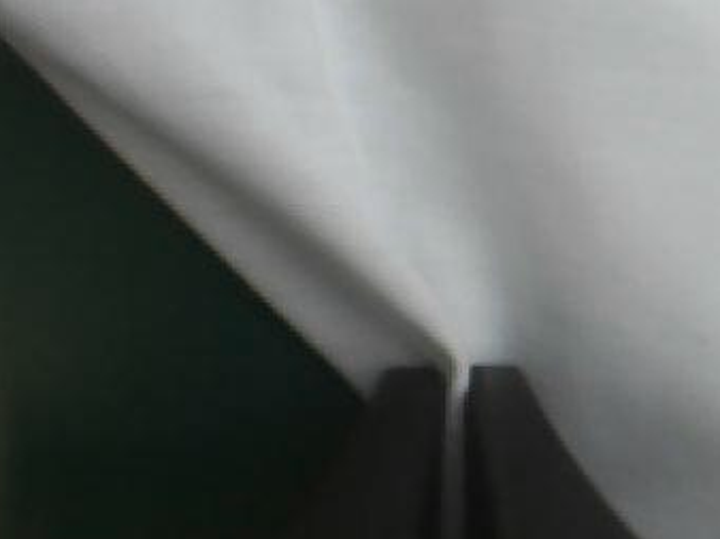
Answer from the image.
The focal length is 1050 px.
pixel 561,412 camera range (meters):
0.121
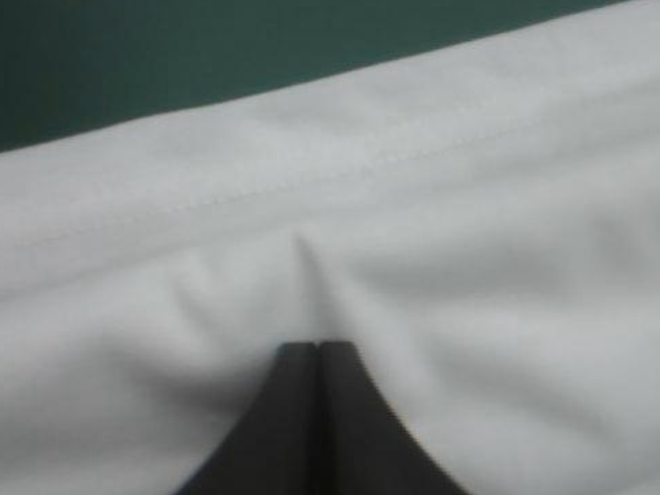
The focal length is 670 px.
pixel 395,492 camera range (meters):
0.075
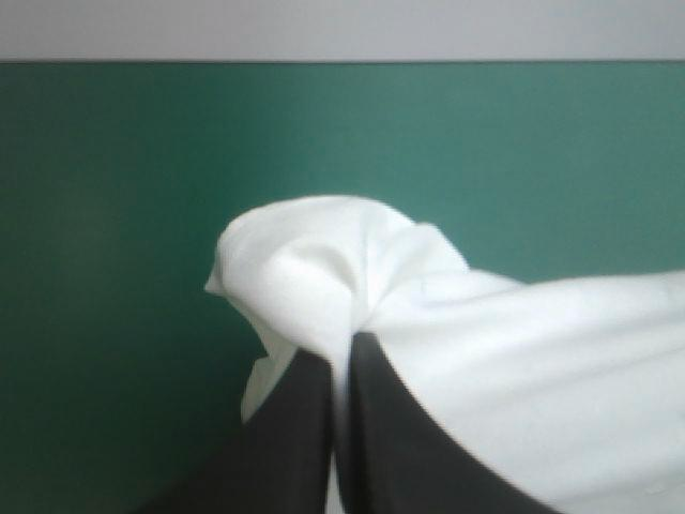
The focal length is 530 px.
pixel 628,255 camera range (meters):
0.286
